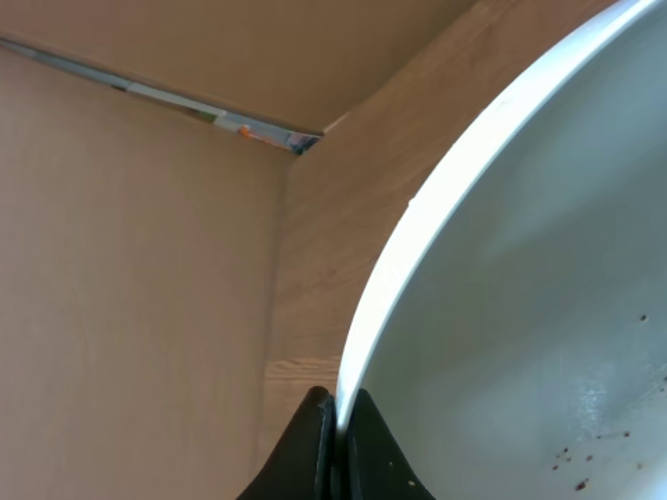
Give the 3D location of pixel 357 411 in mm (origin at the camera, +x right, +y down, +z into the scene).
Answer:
(4, 29, 79)

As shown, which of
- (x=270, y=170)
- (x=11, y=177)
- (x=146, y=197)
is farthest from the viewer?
(x=270, y=170)

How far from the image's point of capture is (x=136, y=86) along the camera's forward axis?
0.71 metres

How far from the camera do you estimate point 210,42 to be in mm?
606

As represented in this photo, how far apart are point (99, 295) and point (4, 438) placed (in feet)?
0.70

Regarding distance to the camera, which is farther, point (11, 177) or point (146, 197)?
point (146, 197)

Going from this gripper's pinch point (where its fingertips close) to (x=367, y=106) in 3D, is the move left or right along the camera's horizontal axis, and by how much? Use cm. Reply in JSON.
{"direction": "right", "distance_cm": 5.0}

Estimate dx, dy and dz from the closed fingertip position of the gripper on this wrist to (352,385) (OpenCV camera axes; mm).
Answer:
(3, -11, -17)

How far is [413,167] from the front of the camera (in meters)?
0.53

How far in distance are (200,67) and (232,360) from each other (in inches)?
18.18

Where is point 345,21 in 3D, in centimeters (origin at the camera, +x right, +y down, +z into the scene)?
(1.5, -27.9, 54.9)

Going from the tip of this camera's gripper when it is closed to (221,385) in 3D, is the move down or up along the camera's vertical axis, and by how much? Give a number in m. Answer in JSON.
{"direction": "down", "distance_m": 0.188}

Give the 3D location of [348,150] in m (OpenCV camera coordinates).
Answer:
(0.022, -0.151, 0.687)

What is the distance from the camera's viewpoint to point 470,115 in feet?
1.51

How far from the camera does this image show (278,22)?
563 millimetres

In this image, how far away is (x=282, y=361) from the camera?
72.1cm

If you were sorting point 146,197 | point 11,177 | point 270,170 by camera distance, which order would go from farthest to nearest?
1. point 270,170
2. point 146,197
3. point 11,177

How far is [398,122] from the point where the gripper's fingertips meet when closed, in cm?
53.0

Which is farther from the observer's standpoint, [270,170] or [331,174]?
[270,170]

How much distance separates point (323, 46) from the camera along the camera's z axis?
59.5 cm

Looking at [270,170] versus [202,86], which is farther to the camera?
[270,170]

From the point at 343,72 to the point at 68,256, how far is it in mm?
480

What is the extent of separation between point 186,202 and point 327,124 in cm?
27.2

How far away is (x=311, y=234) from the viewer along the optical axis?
0.73 m

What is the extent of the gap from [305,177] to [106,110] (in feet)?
1.11

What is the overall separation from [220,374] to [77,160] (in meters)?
0.40

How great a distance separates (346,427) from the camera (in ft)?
0.25
